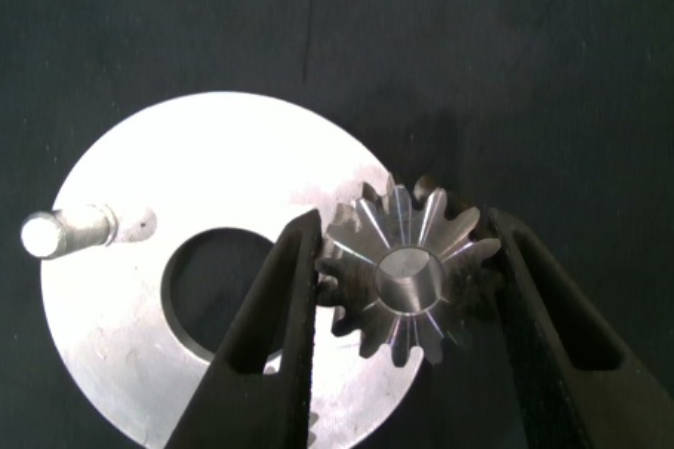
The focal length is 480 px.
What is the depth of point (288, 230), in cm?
10.5
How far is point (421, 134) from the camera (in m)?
0.159
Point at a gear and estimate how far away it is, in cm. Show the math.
Position in the image: (402, 260)
Edge pixels: (372, 353), (428, 195)
Apparent size = √((428 - 372)² + (353 - 195)²) = 168 px
Physical size ≈ 3.7 cm
Distance from the camera = focal length × physical size / apparent size = 480 × 3.7 / 168 = 10.6 cm
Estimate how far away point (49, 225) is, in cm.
13.5
